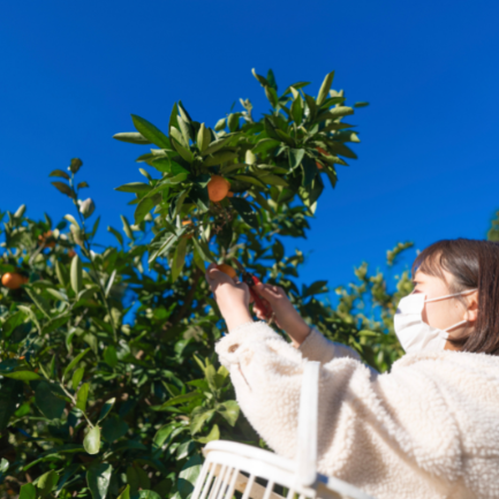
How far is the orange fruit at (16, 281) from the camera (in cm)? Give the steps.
Opposite edges: (1, 279), (28, 279)
Physical size ≈ 10.0 cm
Size in the image = 28 - 1 = 27 px
Focal length ≈ 450 px
Depth = focal length · physical size / size in the image = 450 · 10.0 / 27 = 166.7 cm
